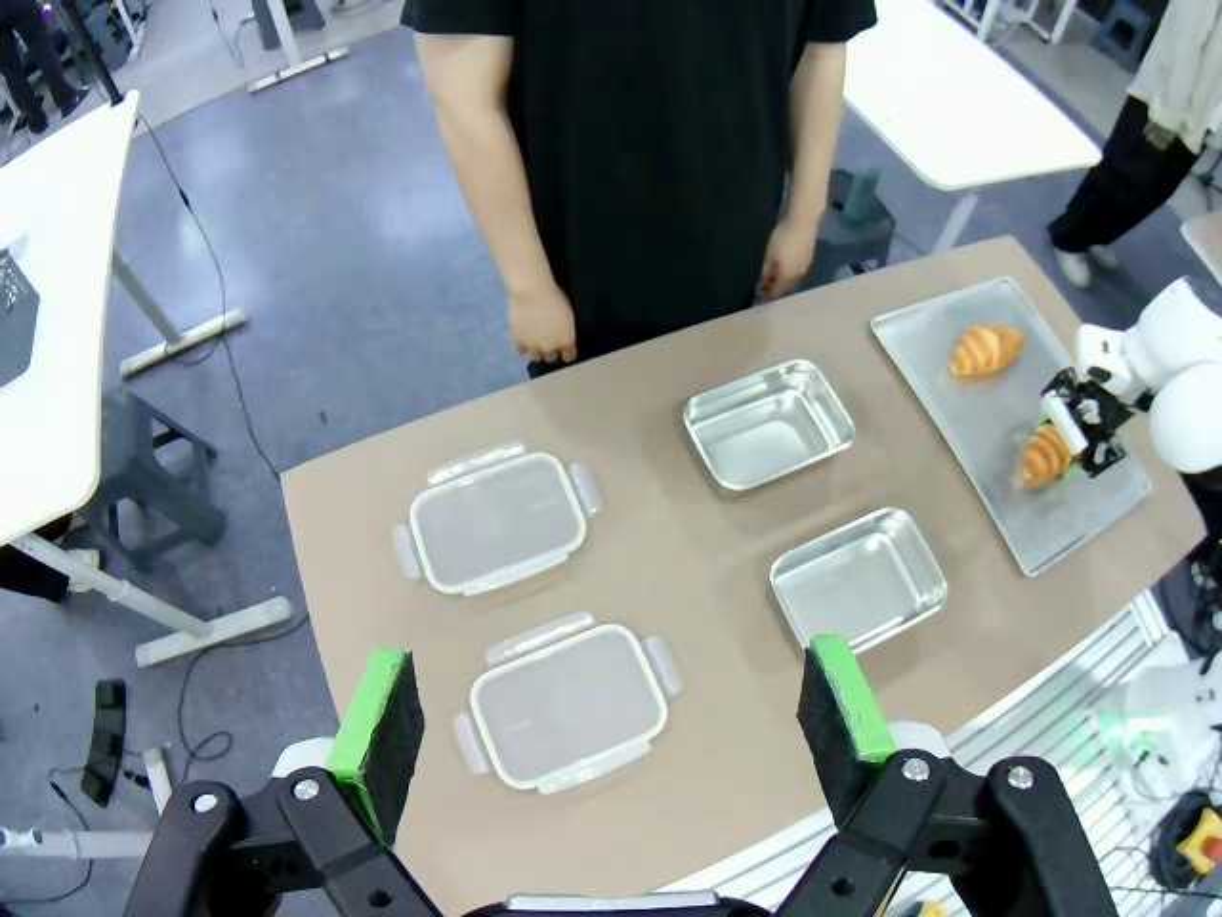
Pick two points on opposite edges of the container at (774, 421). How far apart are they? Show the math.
Actual span ~ 12.4 cm
Edge pixels: (749, 377), (788, 473)
Span in pixels = sqrt((788 - 749)**2 + (473 - 377)**2) = 104 px
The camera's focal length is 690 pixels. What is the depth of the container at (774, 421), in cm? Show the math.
Distance = focal length * actual span / span in pixels = 690 * 12.4 / 104 = 82.3 cm
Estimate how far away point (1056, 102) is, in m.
2.70
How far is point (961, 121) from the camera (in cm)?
115.2
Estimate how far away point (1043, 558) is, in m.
0.76
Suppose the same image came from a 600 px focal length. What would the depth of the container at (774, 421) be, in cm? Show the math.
Distance = focal length * actual span / span in pixels = 600 * 12.4 / 104 = 71.5 cm
